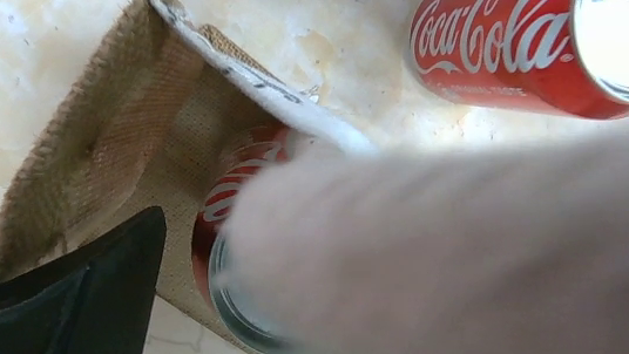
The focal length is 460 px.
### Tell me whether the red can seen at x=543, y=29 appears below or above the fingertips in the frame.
Above

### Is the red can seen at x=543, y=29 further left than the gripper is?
No

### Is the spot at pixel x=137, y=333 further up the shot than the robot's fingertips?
No

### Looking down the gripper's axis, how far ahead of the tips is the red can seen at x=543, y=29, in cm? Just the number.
3.5

